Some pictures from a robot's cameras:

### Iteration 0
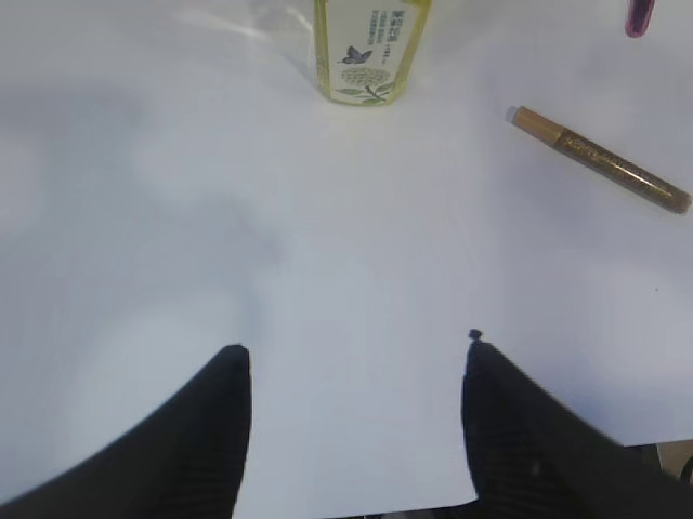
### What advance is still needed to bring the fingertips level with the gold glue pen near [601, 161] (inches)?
Around 9.9 inches to go.

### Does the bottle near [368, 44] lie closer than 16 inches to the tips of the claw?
yes

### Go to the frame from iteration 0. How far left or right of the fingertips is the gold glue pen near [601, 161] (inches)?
Estimate: 6.5 inches to the right.


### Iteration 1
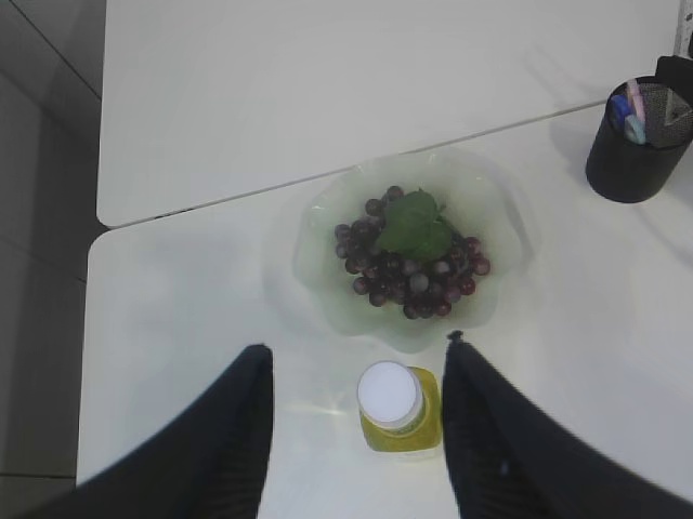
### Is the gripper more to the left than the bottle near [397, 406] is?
yes

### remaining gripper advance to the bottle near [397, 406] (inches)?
Approx. 6.7 inches.


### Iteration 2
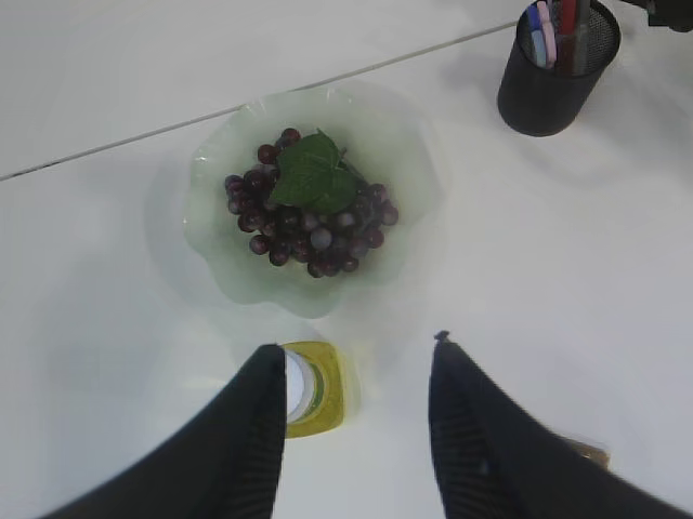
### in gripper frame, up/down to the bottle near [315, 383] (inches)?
That's 4.4 inches down, gripper frame.

